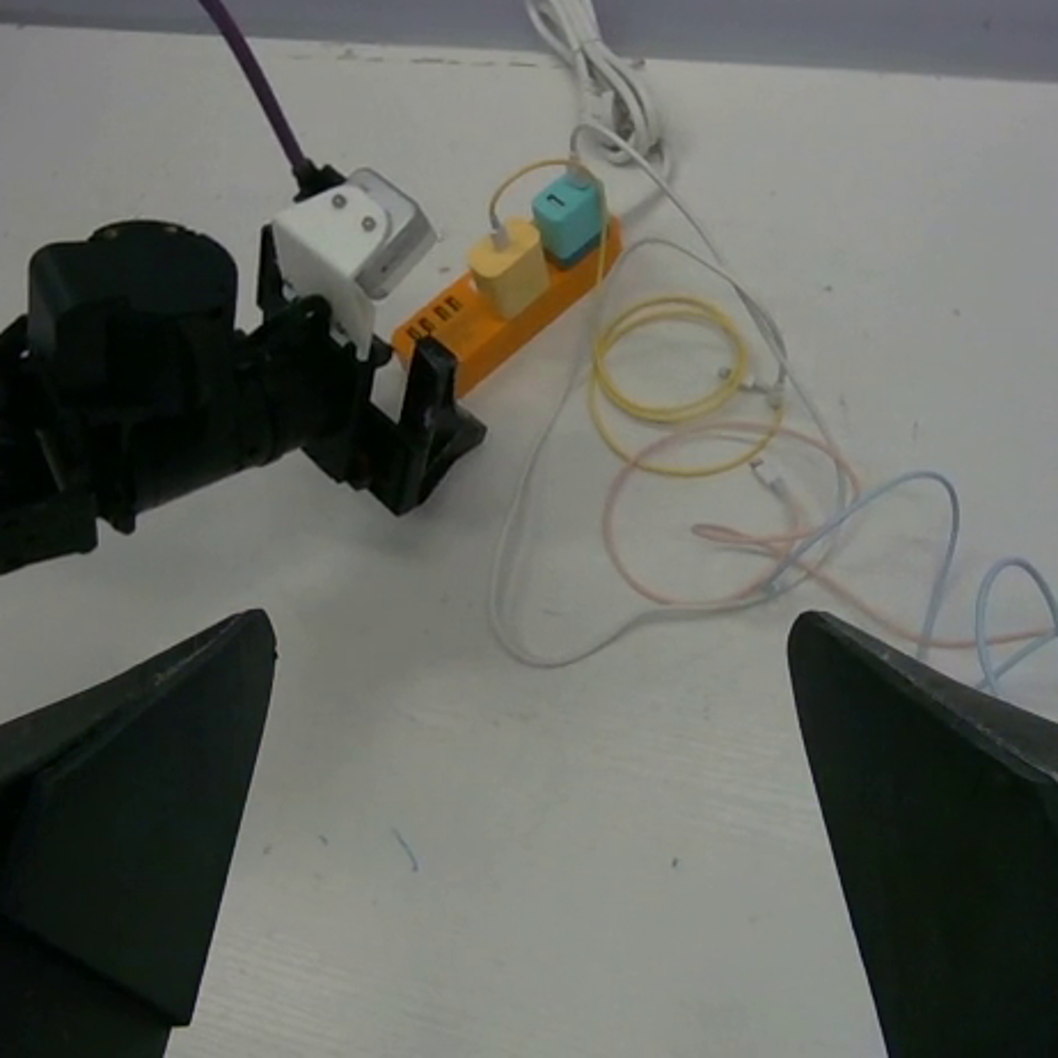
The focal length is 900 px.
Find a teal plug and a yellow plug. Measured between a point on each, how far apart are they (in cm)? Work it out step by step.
Teal plug: at (569, 204), depth ≈ 51.1 cm
Yellow plug: at (511, 278), depth ≈ 51.4 cm
Gap in the image plane ≈ 5.3 cm
Depth gap = 51.4 − 51.1 = 0.3 cm
Distance = √(gap in the image plane² + depth gap²) = √(5.3² + 0.3²) = 5.3 cm
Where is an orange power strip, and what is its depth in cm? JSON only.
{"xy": [461, 319], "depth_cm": 54.5}
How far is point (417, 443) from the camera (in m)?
0.446
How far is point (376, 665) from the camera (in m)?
0.500
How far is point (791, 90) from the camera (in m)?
0.618
